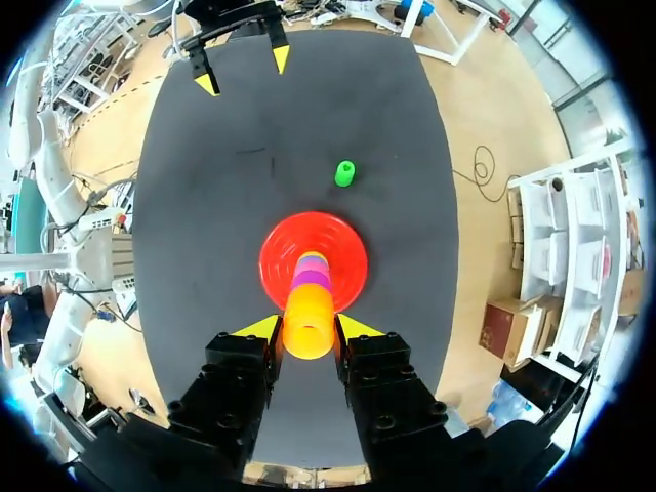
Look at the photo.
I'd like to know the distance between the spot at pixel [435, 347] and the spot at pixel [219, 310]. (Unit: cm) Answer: 41.6 cm
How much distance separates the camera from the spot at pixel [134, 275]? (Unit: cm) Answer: 37.4 cm
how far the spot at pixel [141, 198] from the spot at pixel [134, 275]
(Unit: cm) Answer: 18.1 cm
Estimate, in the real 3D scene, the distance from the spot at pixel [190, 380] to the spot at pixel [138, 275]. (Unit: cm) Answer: 27.7 cm
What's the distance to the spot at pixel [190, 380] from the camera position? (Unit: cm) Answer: 36.9 cm
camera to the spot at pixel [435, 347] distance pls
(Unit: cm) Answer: 33.6 cm
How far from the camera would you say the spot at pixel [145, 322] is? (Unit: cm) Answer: 37.5 cm
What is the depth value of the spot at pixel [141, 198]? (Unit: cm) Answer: 37.1 cm
